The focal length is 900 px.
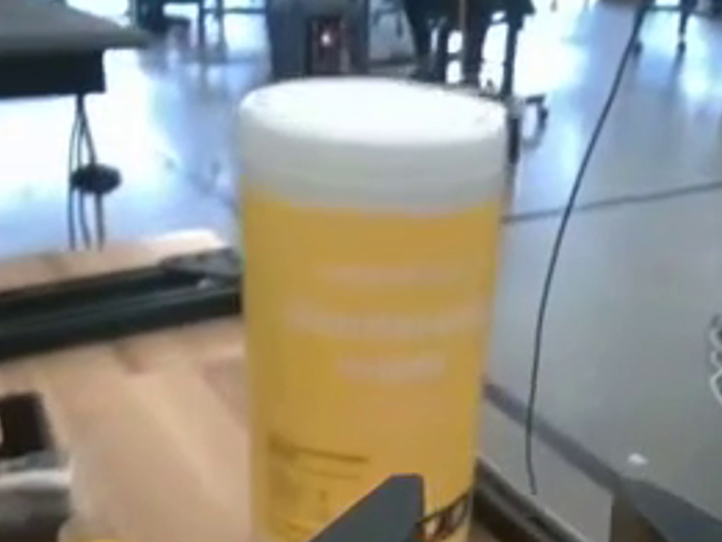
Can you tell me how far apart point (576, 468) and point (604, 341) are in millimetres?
707

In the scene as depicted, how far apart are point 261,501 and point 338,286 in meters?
0.12

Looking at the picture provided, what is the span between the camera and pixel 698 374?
2.41 meters

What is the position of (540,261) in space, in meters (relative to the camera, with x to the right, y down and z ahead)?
(0.649, -0.032, 3.189)

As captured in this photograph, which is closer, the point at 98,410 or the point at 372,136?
the point at 372,136

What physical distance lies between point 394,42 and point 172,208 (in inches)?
76.65

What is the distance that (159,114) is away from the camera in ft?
13.95

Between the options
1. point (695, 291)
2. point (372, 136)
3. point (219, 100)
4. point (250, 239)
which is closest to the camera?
point (372, 136)

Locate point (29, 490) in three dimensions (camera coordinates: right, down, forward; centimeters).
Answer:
(-13.7, 9.2, 38.1)

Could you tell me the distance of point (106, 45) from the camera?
98.1cm

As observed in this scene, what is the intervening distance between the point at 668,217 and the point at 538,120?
1150 millimetres

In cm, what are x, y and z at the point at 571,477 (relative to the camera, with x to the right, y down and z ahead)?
(47.6, 46.5, 195.8)

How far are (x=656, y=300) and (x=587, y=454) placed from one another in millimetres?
1002

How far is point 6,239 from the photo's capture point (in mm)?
2947

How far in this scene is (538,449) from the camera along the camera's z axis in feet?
6.79

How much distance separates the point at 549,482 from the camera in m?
1.93

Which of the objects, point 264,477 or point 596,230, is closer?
point 264,477

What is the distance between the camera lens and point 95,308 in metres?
0.65

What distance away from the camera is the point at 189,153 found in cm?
370.1

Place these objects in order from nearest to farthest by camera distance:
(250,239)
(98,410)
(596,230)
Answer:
(250,239)
(98,410)
(596,230)

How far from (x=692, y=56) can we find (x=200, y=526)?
5570 millimetres

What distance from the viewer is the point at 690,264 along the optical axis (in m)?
3.20

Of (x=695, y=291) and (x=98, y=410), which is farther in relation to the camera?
(x=695, y=291)
